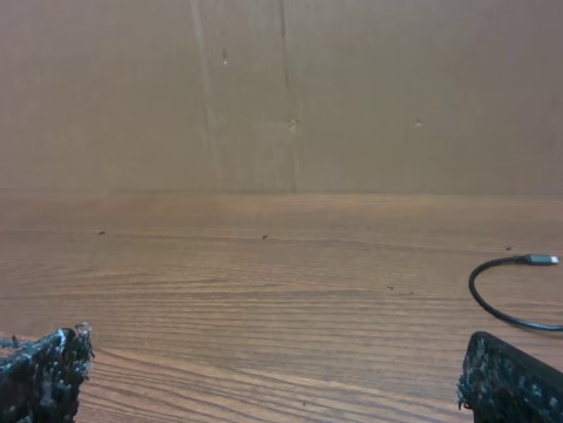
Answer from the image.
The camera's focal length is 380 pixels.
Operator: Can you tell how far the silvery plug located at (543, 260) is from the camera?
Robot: 41.1 centimetres or so.
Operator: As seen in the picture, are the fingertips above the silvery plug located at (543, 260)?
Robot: No.
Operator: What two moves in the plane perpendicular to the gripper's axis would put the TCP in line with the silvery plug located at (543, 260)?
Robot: In the end effector's frame, pointing the fingers straight at the silvery plug located at (543, 260) calls for a shift of 28.4 centimetres right and 15.0 centimetres down.
